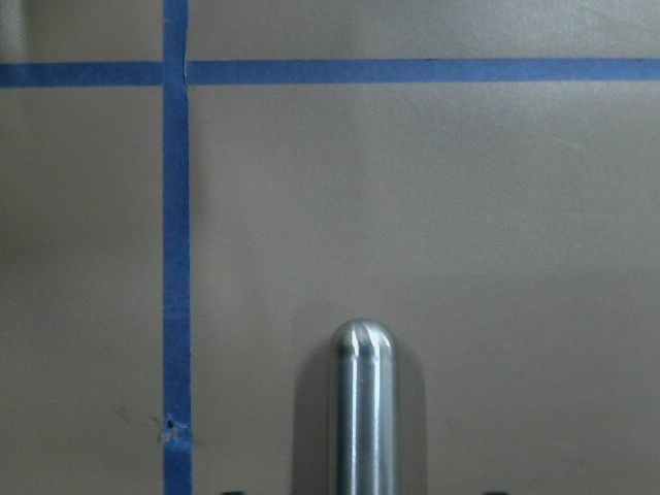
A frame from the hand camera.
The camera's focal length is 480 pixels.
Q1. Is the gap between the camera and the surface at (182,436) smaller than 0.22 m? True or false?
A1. True.

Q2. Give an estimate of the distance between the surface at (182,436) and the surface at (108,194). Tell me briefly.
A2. approx 0.092 m

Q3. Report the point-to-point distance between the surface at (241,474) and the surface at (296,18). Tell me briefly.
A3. Somewhere around 0.174 m.

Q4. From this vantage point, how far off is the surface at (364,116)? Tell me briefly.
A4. Approximately 0.187 m.

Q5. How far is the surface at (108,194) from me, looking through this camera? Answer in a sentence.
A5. It's 0.178 m away.

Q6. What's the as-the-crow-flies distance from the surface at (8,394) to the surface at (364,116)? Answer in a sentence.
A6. I'd say 0.165 m.

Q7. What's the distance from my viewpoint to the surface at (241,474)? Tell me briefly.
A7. Roughly 0.170 m.

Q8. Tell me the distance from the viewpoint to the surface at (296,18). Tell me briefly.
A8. Somewhere near 0.190 m.

